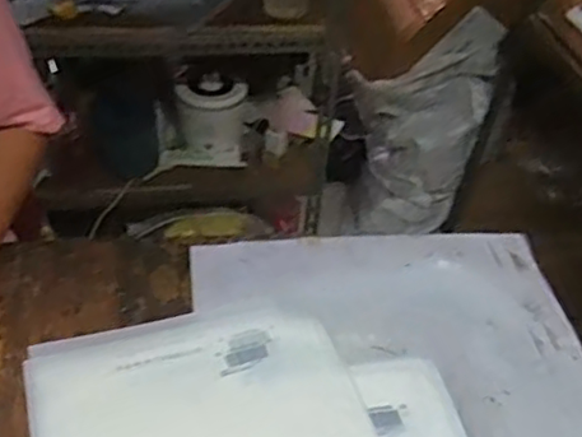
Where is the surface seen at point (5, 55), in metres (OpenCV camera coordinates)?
(-0.331, -0.184, 0.918)

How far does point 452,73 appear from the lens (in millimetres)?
1876

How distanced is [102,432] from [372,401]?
0.29 meters

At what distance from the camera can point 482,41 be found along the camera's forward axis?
1826mm

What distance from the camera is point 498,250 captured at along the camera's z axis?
3.356 feet

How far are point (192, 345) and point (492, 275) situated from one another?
401 millimetres

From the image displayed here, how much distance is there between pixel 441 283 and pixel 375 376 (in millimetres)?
177

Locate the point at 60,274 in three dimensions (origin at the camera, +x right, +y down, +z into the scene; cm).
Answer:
(-29.4, 7.4, 96.3)

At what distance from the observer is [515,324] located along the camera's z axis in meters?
0.91

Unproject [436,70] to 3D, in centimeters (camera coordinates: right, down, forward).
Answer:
(34.6, -34.1, 187.6)

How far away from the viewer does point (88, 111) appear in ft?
5.60

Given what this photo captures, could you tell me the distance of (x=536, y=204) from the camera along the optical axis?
1972 mm

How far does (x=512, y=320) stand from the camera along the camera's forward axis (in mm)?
919

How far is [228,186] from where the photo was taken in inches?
71.78

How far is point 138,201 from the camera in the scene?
1777 millimetres
